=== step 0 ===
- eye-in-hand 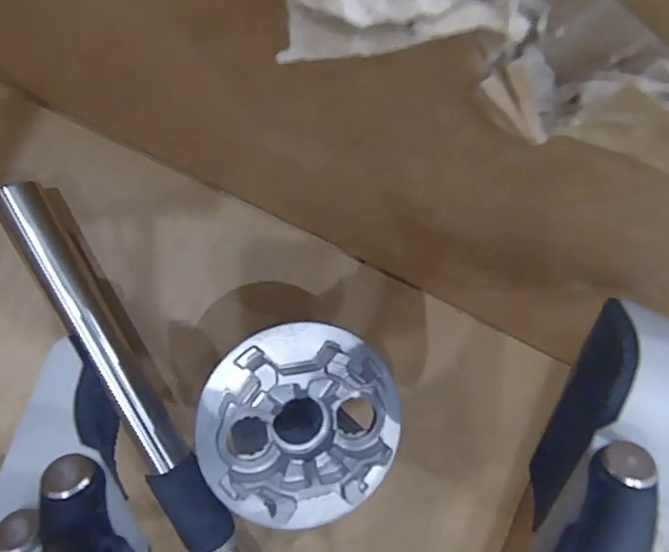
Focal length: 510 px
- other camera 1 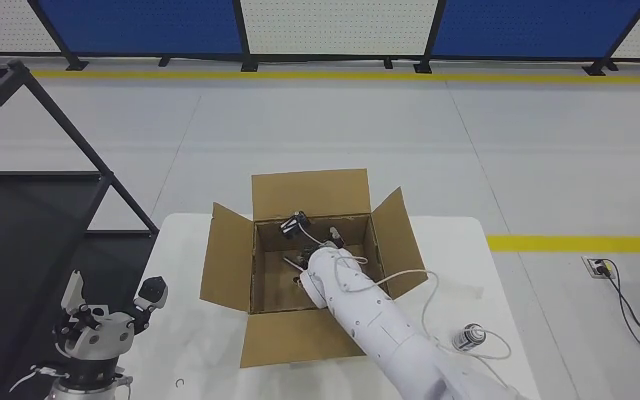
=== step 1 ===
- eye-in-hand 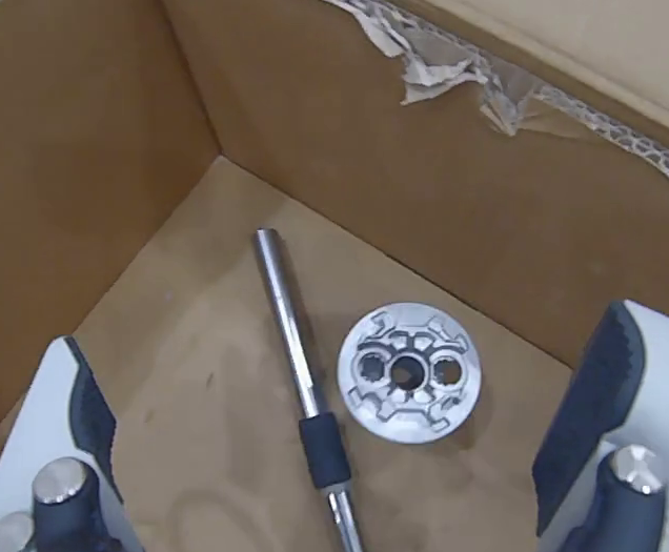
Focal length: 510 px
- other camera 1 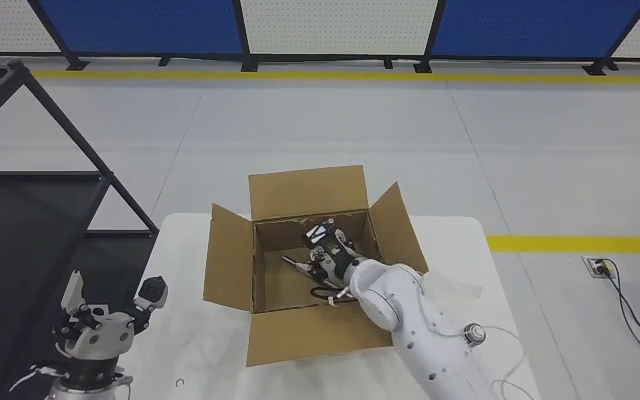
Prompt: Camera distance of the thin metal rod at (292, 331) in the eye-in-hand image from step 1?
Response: roughly 25.5 cm

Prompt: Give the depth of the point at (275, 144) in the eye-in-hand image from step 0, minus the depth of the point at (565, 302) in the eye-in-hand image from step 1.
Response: -7.9 cm

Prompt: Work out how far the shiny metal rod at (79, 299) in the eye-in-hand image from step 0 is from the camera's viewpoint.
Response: roughly 16.1 cm

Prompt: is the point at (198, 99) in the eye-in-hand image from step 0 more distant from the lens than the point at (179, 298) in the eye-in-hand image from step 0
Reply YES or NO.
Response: NO

